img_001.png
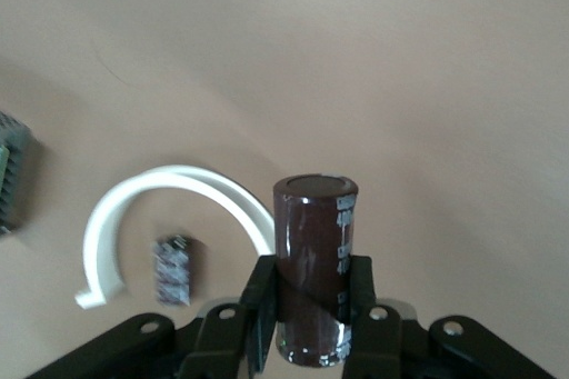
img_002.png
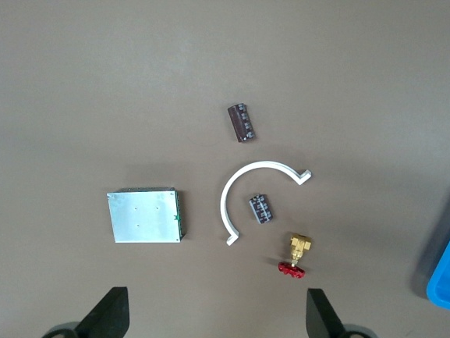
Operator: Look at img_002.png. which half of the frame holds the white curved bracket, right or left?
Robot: right
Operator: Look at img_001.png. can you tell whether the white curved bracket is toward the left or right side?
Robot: left
